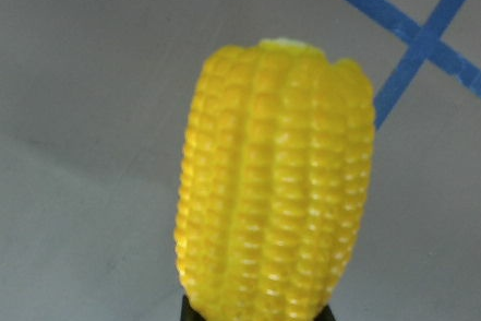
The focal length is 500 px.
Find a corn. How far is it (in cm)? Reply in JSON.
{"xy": [280, 132], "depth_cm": 12.4}
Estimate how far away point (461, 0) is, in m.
0.218
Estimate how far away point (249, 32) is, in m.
0.210
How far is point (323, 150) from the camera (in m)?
0.125
